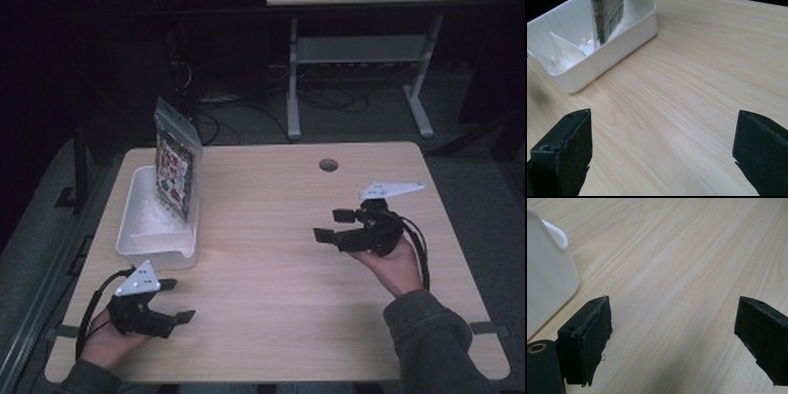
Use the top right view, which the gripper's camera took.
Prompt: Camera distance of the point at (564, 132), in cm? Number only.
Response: 7

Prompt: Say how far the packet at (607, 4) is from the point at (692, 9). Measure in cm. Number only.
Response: 21

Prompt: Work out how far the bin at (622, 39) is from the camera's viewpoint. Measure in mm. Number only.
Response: 372

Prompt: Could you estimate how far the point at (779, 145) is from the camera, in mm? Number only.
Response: 73

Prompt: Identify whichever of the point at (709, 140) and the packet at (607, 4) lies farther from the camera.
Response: packet at (607, 4)

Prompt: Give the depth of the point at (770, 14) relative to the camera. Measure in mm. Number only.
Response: 405

